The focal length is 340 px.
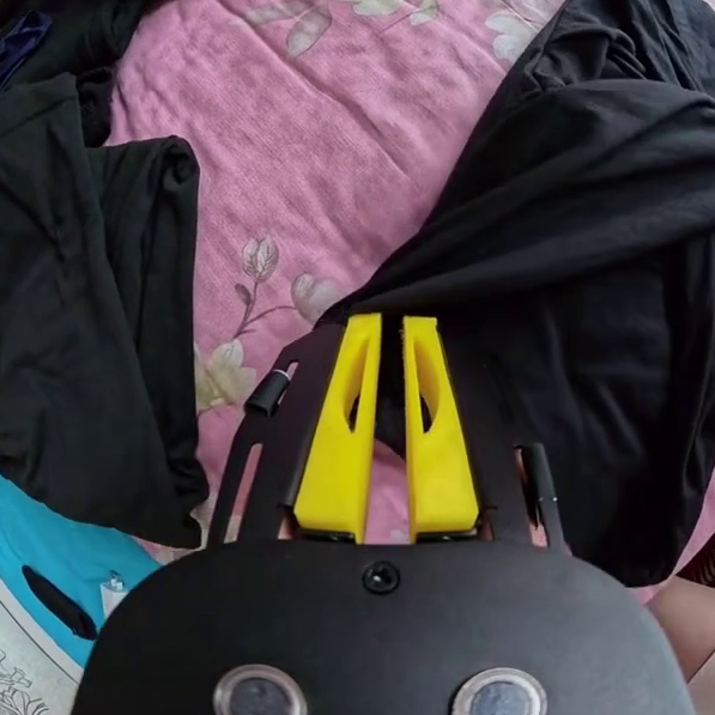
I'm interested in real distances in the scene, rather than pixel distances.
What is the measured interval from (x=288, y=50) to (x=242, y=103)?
0.181 ft

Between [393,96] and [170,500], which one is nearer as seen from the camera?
[393,96]

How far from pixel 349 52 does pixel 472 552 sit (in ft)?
0.932

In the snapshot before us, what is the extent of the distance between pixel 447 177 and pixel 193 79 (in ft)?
0.721

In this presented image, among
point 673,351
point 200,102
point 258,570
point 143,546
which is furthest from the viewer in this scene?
point 143,546

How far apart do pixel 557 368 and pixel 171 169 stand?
290mm

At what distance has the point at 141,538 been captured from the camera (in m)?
0.218

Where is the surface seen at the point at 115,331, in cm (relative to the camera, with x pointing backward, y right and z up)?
(-19.7, -16.5, 1.3)

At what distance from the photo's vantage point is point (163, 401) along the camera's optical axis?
22.3cm

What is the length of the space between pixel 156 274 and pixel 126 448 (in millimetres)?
121

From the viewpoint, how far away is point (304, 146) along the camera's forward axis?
19.3 centimetres

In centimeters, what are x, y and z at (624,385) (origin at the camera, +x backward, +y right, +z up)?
(-18.6, 18.2, -2.5)

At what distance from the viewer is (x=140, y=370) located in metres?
0.204

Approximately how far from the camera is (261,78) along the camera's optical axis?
188 millimetres

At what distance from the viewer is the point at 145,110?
0.199m

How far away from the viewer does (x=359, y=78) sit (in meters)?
0.180

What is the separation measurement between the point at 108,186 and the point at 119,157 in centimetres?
2.5

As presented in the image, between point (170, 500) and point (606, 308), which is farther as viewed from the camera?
point (170, 500)

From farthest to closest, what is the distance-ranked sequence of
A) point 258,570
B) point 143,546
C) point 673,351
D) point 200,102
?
1. point 143,546
2. point 200,102
3. point 673,351
4. point 258,570

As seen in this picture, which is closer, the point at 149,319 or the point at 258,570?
the point at 258,570

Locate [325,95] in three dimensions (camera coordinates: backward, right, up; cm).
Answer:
(-18.7, -2.7, 17.9)

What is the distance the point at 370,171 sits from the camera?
0.629 feet

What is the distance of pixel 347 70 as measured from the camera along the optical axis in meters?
0.181
